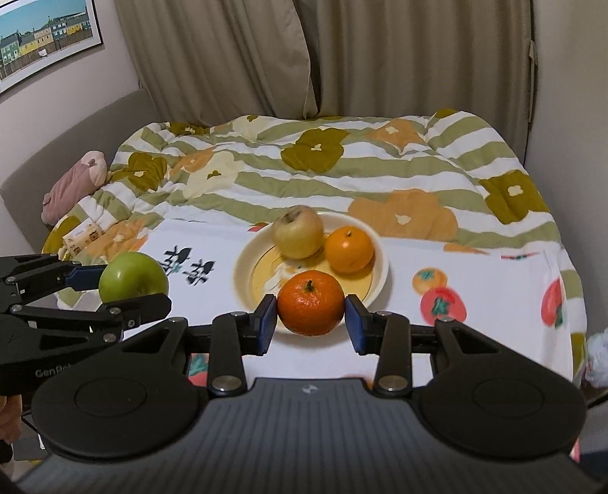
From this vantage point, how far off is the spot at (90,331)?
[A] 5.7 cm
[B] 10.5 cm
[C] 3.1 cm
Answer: B
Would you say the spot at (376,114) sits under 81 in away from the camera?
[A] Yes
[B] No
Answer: A
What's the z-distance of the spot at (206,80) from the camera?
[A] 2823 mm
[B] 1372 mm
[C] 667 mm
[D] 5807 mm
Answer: B
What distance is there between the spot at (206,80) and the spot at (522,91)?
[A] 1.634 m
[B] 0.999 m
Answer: A
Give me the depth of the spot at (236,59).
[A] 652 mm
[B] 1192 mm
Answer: B
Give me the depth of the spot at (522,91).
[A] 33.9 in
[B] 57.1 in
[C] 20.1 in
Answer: A
